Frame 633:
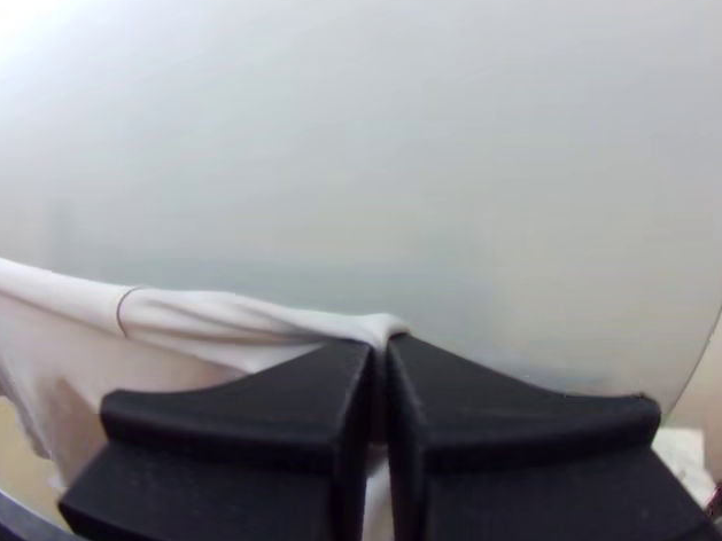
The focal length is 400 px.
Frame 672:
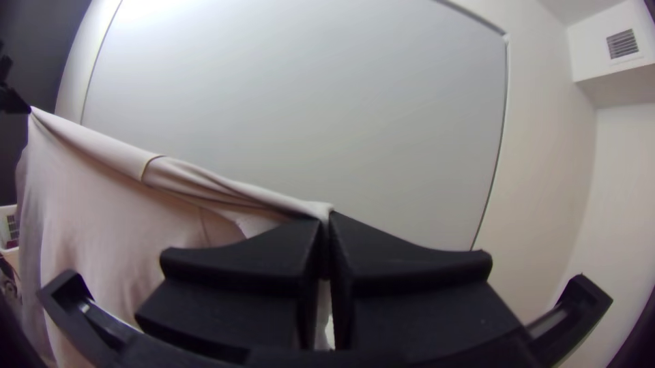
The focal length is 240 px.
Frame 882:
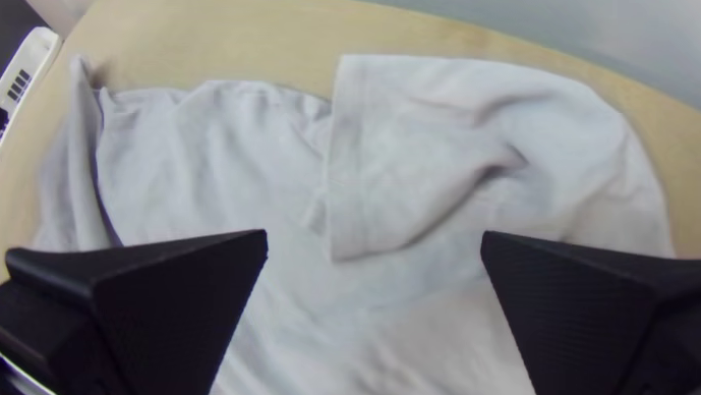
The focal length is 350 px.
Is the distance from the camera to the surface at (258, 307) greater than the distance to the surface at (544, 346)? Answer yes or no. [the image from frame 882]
yes

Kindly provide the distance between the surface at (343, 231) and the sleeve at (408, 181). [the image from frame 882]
1.9 inches

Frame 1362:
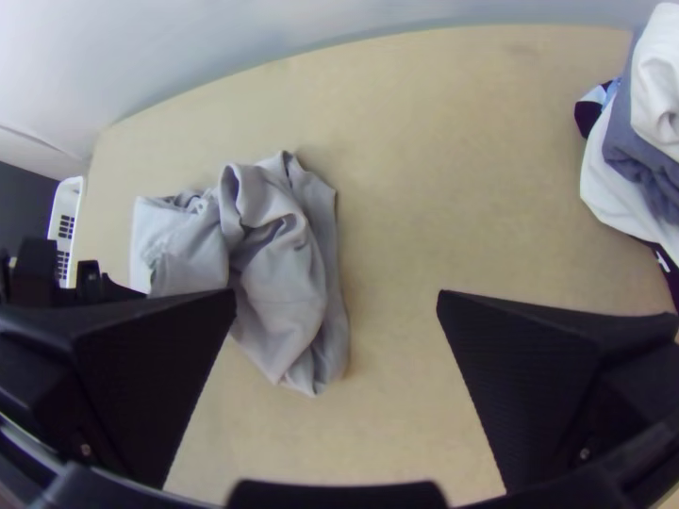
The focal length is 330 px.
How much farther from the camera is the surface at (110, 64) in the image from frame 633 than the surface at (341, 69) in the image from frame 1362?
2.2 inches

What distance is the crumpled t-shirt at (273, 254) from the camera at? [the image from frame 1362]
10.6 inches

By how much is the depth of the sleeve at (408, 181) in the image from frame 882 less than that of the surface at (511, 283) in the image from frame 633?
8.4 inches

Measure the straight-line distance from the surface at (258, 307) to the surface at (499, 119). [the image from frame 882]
7.2 inches

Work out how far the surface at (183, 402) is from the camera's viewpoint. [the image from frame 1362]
2.9 inches

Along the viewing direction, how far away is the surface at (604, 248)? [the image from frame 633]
14.8 inches

